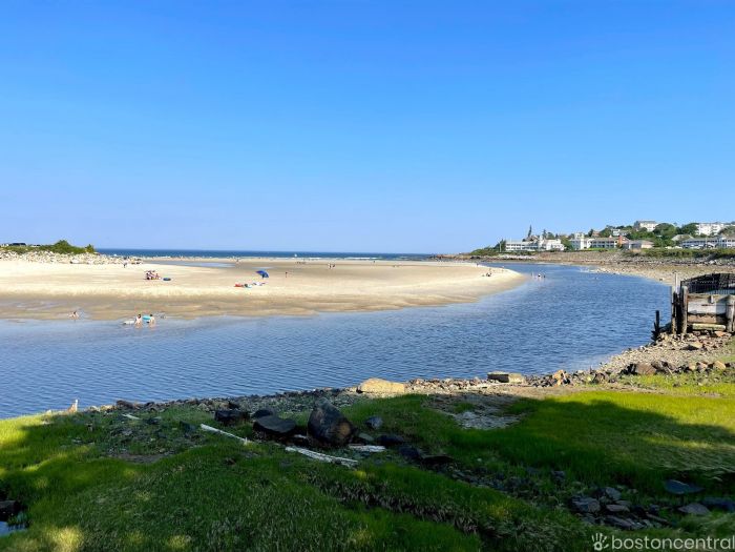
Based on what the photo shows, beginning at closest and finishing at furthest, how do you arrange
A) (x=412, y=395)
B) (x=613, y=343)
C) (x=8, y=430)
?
1. (x=8, y=430)
2. (x=412, y=395)
3. (x=613, y=343)

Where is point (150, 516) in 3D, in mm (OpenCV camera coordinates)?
(-3628, 4023, 8195)

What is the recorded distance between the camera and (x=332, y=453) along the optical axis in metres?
11.1

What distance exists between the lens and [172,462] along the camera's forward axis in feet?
32.7

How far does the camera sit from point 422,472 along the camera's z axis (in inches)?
383

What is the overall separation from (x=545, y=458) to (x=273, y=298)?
46.0 m

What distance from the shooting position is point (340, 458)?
10508 millimetres

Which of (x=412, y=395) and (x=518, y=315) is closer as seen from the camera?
(x=412, y=395)

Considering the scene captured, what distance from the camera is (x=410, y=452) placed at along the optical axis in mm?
11195

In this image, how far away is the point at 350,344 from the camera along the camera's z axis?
3216 centimetres

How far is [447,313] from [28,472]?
40.2 m

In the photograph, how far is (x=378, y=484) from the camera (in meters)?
9.20

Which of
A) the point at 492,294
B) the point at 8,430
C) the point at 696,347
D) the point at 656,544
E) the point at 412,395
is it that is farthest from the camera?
the point at 492,294

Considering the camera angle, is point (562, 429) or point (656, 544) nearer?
point (656, 544)

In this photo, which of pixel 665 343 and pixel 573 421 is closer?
pixel 573 421

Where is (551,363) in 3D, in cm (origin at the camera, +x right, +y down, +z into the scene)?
(1073, 507, 2852)

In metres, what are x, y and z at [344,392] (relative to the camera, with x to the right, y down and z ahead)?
(-0.88, 4.54, 19.09)

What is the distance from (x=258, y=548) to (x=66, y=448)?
650cm

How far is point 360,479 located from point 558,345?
28.0 meters

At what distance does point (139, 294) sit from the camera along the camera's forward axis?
52656mm

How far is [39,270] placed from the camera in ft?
257

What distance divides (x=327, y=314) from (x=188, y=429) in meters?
31.9

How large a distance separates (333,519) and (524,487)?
4.20 metres
